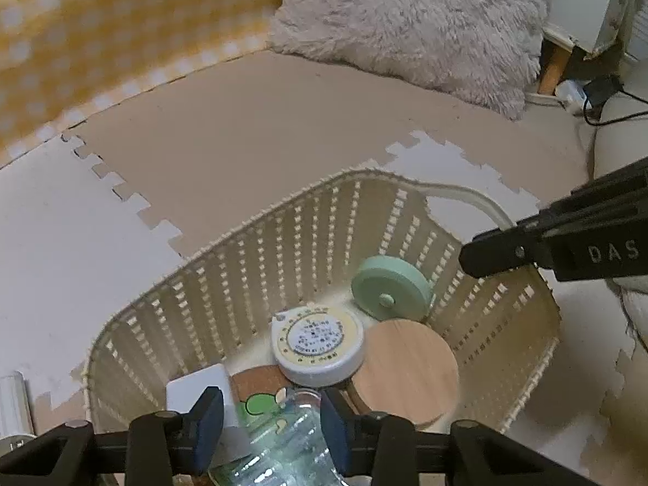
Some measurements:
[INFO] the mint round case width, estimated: 51 mm.
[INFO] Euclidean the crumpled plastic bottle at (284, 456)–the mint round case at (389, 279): 116 mm.
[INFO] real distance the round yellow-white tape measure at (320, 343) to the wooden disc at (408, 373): 55 mm.
